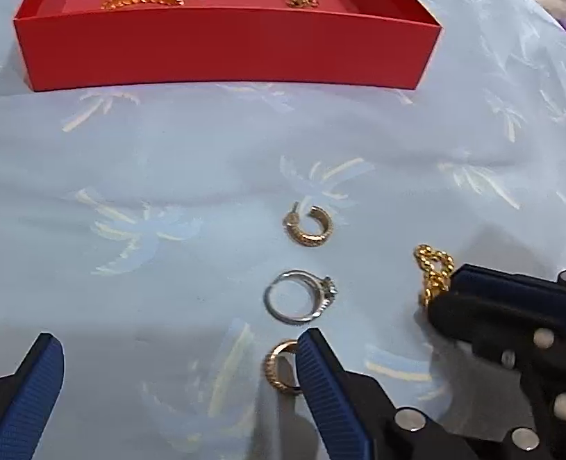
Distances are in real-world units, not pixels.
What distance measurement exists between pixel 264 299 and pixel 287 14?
0.145 meters

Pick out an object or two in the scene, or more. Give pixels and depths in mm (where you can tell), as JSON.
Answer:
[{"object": "red tray", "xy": [225, 49], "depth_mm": 211}, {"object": "small gold hoop earring", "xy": [279, 363]}, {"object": "chain", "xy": [432, 267]}, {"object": "silver ring", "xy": [298, 296]}]

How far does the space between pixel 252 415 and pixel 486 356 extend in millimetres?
79

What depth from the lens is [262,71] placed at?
0.749ft

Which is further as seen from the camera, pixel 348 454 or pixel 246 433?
pixel 246 433

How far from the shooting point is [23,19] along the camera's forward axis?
0.537 ft

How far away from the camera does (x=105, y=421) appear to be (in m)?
0.108

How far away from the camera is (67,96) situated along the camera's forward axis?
201 mm

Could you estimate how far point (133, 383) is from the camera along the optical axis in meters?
0.117

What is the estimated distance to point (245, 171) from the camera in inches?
7.27

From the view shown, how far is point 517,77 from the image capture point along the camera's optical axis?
1.060 feet

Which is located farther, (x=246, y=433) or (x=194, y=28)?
(x=194, y=28)

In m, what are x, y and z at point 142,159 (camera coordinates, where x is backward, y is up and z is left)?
(-0.179, 0.031, 0.061)

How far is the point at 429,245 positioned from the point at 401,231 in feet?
0.045

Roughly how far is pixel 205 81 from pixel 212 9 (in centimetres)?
4.6

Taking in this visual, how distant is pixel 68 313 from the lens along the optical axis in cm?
12.6

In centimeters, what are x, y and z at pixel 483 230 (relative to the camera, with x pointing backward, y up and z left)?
(-19.1, 0.0, -9.8)

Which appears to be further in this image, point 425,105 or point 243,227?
point 425,105
